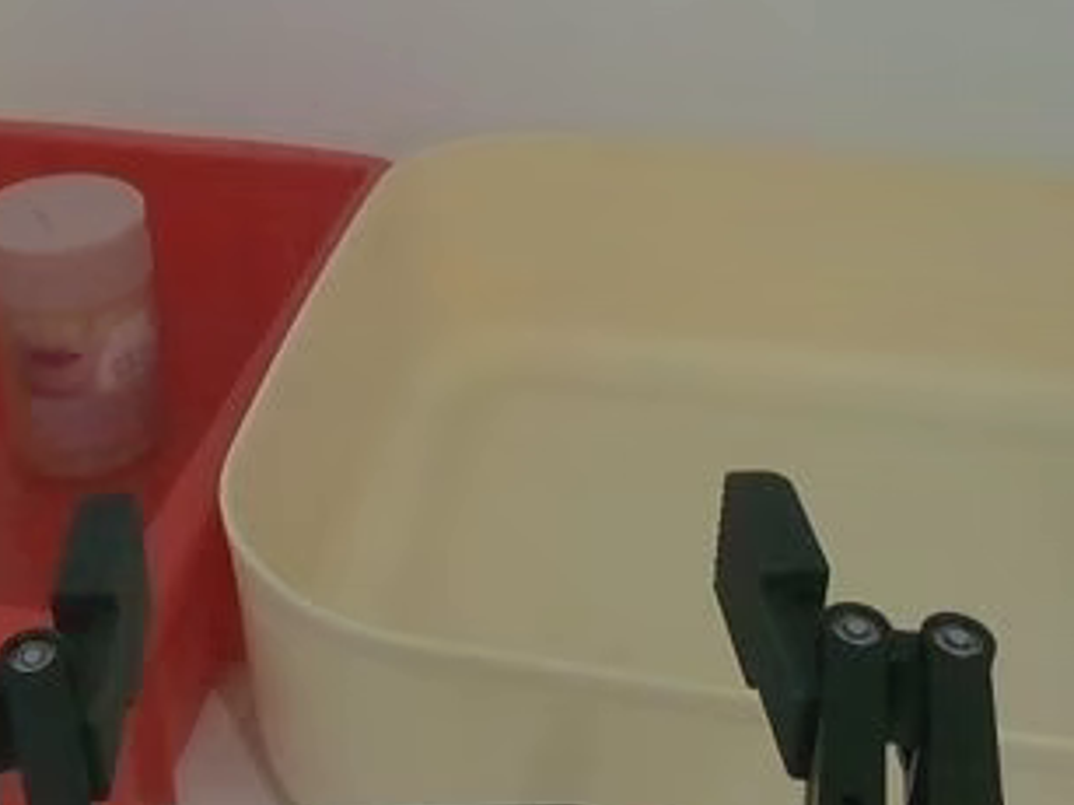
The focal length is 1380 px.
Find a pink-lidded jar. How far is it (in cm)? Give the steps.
Position in the image: (68, 267)
Edge pixels: (52, 175), (100, 469)
Span in the image = sqrt((100 - 52)^2 + (469 - 175)^2) = 298 px
Actual span ≈ 8.7 cm
Depth = focal length * actual span / span in the image = 1380 * 8.7 / 298 = 40.3 cm
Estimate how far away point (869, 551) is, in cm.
38.2
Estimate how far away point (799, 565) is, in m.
0.154
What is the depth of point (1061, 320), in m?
0.439
